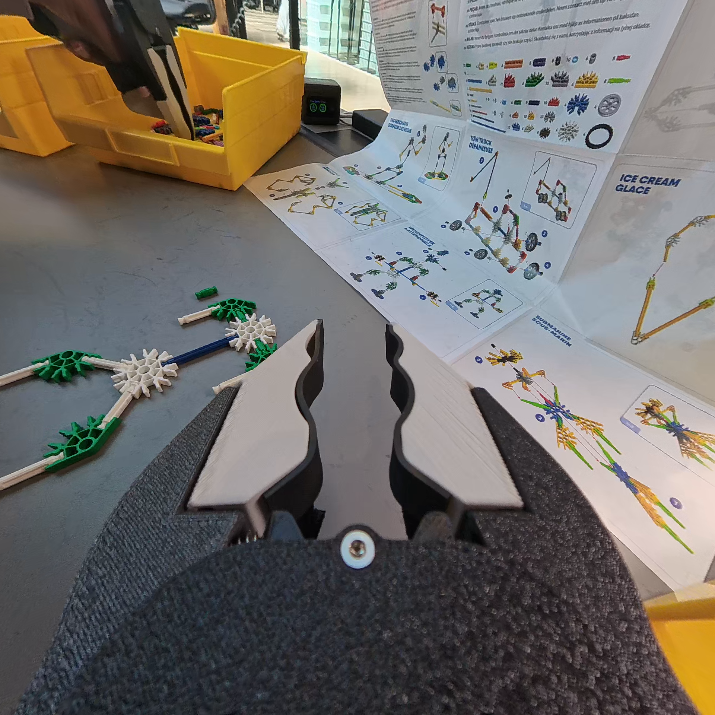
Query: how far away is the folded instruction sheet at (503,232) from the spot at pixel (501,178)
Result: It comes to 5.6 cm.
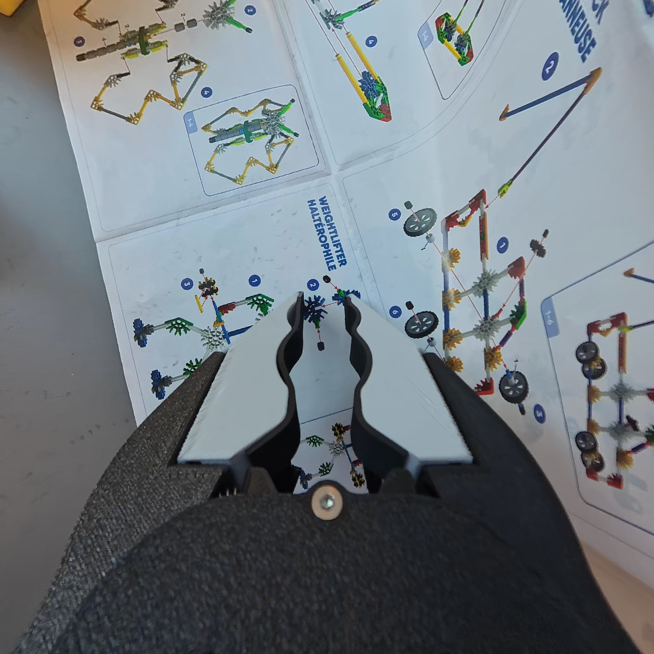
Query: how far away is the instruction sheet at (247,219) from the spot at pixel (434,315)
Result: It comes to 12.0 cm.
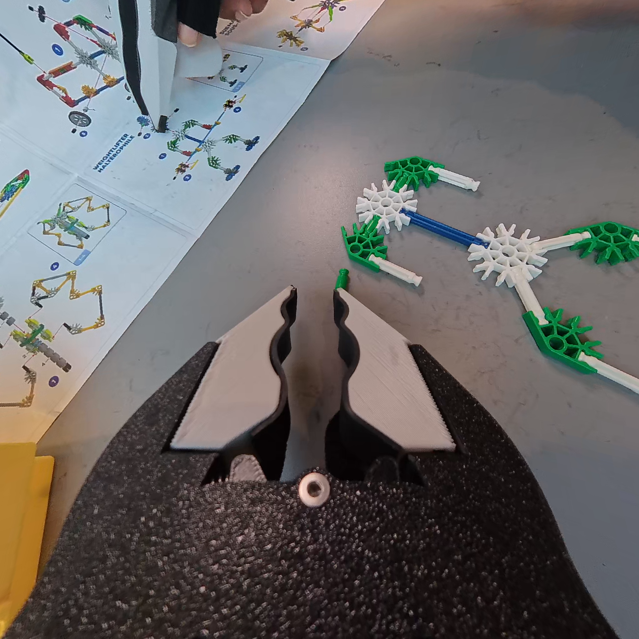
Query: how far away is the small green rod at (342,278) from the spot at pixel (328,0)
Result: It comes to 29.9 cm.
